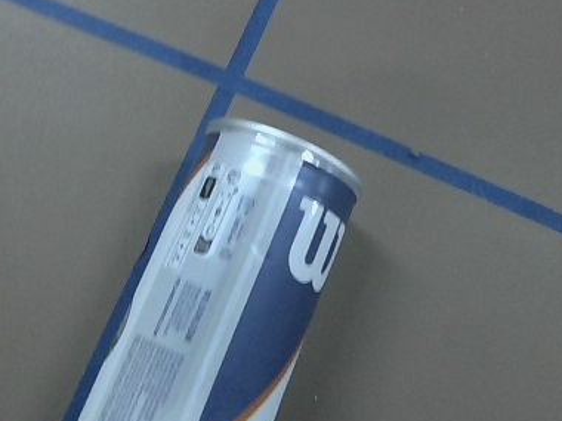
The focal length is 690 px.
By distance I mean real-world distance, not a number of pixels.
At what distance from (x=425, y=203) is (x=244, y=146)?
0.117 meters

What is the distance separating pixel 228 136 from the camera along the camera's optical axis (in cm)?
28.6

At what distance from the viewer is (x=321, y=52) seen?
0.362 meters

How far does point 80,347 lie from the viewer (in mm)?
328

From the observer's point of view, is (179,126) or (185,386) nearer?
(185,386)

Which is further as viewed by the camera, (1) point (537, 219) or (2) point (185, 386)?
(1) point (537, 219)

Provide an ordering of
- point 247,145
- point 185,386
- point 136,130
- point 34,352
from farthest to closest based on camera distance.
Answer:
point 136,130 > point 34,352 > point 247,145 > point 185,386

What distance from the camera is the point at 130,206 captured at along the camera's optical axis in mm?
341

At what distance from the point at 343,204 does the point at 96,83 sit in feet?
0.493

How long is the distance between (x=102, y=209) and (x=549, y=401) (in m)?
0.236

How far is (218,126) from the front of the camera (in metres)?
0.297

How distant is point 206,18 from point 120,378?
0.193 meters

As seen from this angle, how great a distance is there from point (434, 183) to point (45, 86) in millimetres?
206

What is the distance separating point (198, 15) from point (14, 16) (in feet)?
0.318

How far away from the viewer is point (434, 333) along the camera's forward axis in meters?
0.340

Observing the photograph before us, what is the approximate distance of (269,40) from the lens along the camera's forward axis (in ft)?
1.185

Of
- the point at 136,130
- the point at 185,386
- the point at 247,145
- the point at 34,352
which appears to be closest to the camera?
the point at 185,386

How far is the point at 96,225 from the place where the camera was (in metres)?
0.338

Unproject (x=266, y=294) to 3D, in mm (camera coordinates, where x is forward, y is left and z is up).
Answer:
(266, 5, -32)

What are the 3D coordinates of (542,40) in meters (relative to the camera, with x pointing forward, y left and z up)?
(0.372, -0.143, 0.093)

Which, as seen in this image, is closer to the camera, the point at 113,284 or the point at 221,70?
the point at 113,284

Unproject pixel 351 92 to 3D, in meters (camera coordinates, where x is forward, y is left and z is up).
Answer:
(0.359, -0.037, 0.062)

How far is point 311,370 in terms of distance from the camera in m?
0.334
